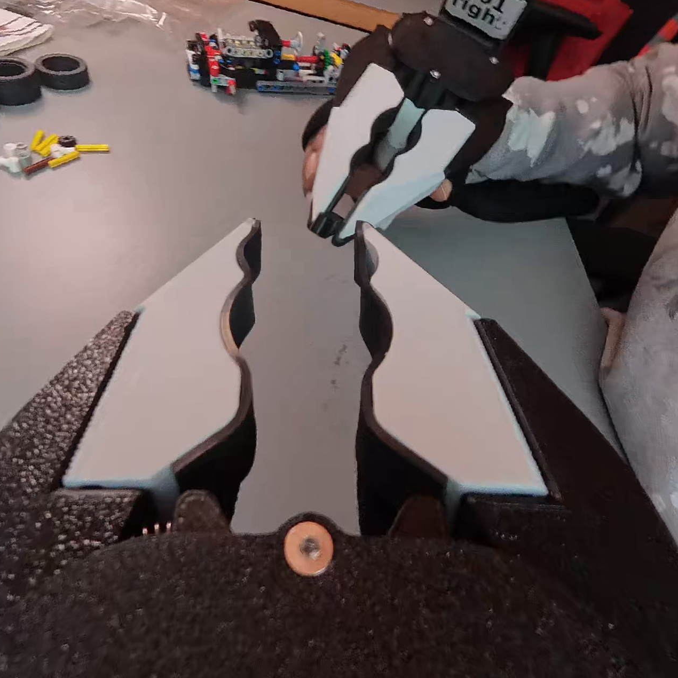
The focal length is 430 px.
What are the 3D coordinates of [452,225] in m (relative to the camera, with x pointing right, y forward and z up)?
(0.095, 0.360, 0.098)

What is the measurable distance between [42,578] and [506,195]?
0.396 metres

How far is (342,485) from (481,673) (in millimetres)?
177

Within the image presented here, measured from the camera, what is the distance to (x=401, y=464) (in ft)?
0.242

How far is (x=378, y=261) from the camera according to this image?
113 millimetres

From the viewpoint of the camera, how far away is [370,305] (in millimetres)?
107

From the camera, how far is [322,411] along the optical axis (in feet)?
0.785

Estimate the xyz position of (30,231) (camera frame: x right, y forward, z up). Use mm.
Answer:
(-197, 253, 69)

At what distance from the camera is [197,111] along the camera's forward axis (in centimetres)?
36.7

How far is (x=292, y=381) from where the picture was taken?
24.5 cm

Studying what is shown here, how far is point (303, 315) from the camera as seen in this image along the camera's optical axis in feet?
0.889

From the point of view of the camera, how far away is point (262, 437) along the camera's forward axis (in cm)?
22.4

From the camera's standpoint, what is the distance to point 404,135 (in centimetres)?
24.5

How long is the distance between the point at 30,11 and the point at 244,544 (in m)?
0.579

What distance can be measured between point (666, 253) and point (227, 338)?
12.19 inches

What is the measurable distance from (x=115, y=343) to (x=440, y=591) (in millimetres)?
70

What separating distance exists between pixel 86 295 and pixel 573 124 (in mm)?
383

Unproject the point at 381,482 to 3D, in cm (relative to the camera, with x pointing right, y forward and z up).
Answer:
(0.7, 8.1, -2.4)
